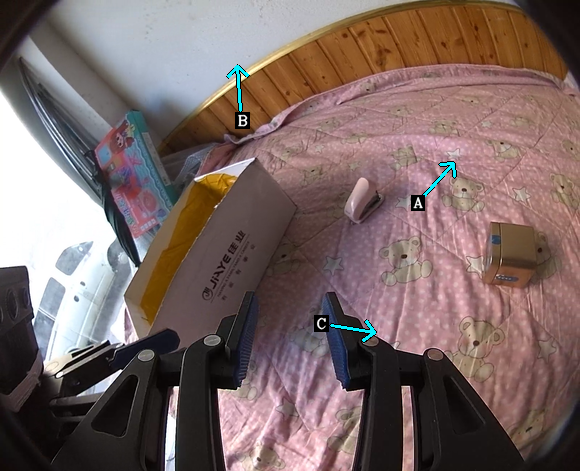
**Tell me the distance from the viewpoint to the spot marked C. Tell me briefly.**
The spot marked C sits 205 mm from the camera.

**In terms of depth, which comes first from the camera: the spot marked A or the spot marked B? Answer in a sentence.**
Between the spot marked A and the spot marked B, the one closer to the camera is the spot marked A.

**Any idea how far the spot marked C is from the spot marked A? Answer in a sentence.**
The spot marked C and the spot marked A sit about 261 mm from each other.

